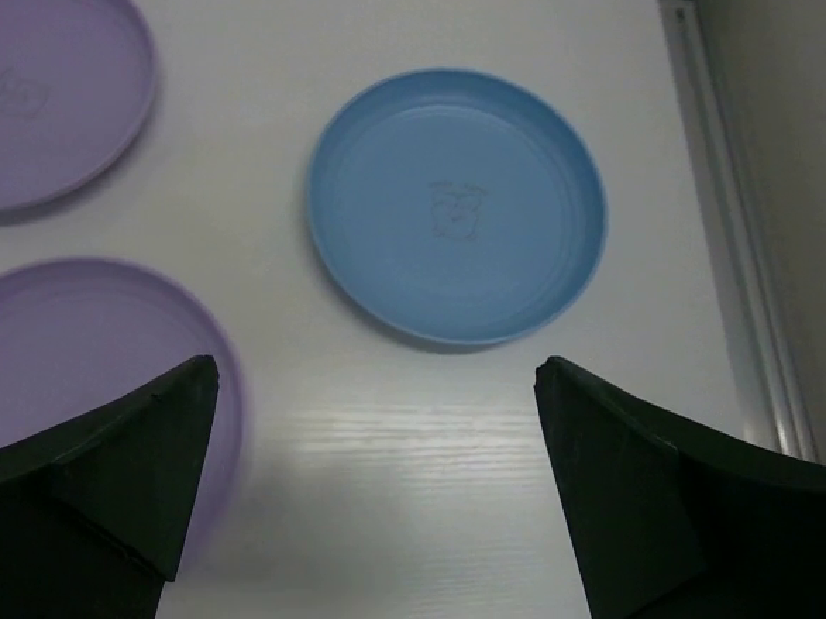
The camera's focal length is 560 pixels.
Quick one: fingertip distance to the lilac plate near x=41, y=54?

approx 38.7 cm

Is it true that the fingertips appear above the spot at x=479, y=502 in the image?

Yes.

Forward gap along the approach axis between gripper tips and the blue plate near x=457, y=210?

Around 20.9 cm to go.

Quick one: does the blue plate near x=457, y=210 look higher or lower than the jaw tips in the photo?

The blue plate near x=457, y=210 is higher in the photo.

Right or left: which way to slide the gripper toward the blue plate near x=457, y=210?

Right, no doubt.

